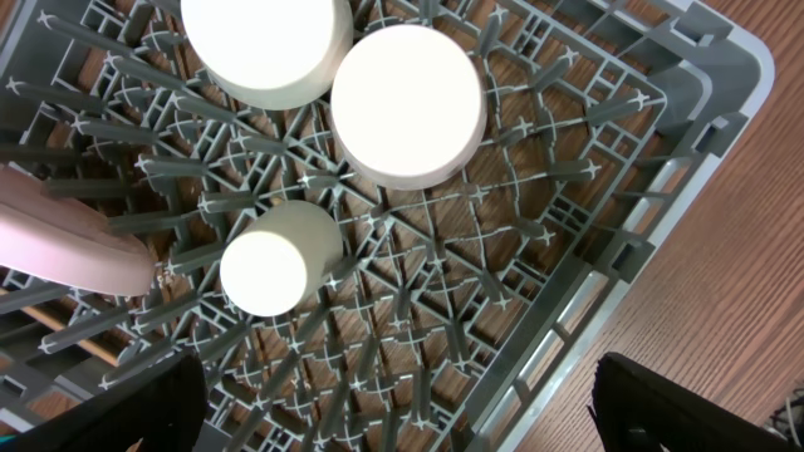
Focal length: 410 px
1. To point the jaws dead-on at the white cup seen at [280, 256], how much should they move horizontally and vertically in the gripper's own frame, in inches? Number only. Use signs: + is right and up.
[-3.0, -2.1]
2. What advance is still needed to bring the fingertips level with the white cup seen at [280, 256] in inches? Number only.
6.0
